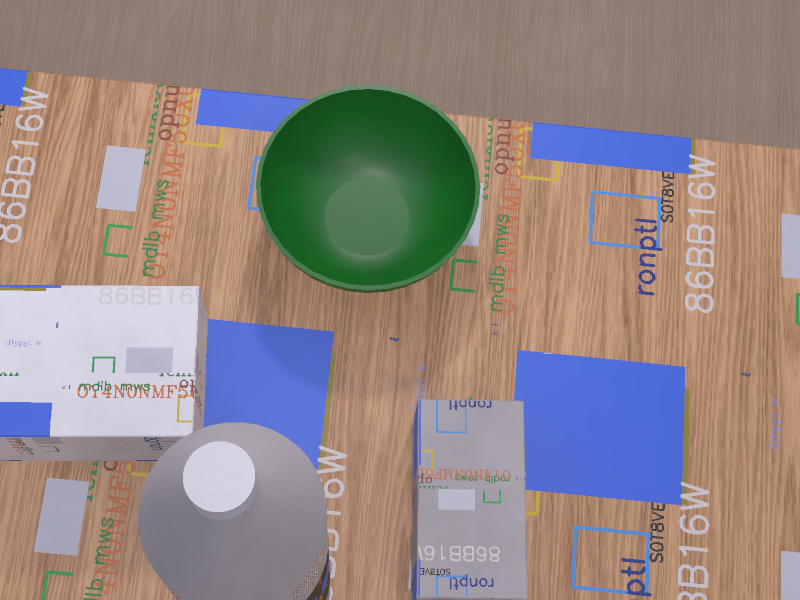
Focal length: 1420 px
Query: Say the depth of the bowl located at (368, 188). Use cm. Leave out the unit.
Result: 97.1
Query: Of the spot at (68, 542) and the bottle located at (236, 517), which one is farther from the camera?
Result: spot at (68, 542)
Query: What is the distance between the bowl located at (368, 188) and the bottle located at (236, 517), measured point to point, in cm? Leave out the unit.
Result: 40.9
